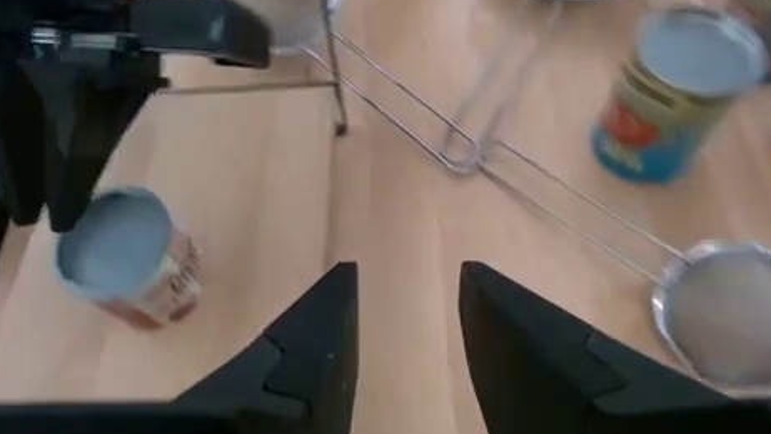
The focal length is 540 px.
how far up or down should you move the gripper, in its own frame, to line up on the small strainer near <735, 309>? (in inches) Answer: down 4.2
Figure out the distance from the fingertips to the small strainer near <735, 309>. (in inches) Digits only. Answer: 10.8
